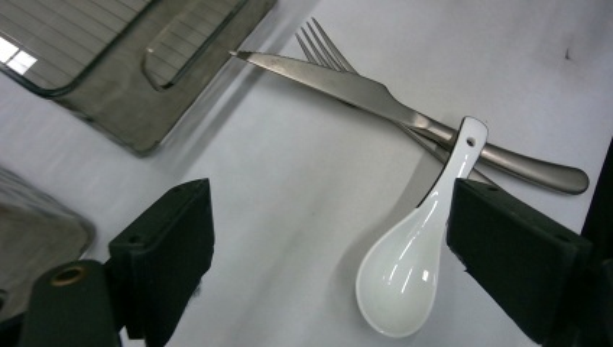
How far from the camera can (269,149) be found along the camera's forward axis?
19.5 centimetres

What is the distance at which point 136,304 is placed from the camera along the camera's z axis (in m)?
0.063

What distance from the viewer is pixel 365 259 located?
16.4cm

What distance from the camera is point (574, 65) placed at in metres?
0.221

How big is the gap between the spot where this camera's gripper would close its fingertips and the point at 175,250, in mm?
58

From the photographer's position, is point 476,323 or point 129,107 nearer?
point 129,107

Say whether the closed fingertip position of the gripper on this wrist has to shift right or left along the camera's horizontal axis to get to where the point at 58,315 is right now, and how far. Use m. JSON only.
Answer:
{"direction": "left", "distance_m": 0.050}

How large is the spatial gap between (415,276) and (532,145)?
0.395ft

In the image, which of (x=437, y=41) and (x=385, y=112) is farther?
(x=437, y=41)

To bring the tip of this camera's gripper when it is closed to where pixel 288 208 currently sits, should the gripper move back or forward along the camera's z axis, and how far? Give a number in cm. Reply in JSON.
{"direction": "forward", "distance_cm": 7.1}

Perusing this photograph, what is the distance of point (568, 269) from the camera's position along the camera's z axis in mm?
62

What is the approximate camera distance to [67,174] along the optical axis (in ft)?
0.607

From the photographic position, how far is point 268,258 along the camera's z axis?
6.96 inches

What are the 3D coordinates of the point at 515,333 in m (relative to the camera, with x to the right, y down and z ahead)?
(0.115, 0.088, 0.171)

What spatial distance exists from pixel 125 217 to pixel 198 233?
0.399ft

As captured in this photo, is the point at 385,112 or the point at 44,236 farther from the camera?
the point at 385,112

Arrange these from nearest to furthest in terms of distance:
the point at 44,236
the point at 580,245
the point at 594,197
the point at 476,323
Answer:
the point at 580,245
the point at 44,236
the point at 476,323
the point at 594,197

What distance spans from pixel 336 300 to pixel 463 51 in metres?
0.189

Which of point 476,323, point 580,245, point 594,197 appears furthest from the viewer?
point 594,197

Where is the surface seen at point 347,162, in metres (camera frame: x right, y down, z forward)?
(0.025, -0.007, 0.194)

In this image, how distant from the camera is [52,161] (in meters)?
0.187

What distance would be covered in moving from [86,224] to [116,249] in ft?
0.472

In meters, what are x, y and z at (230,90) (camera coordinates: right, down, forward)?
(-0.050, -0.055, 0.205)

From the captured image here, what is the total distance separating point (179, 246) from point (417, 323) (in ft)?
0.428

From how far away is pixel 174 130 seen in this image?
0.195m

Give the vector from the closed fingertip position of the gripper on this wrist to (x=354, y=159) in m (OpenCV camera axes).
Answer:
(0.020, -0.016, 0.081)

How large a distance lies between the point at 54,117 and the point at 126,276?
0.618 feet
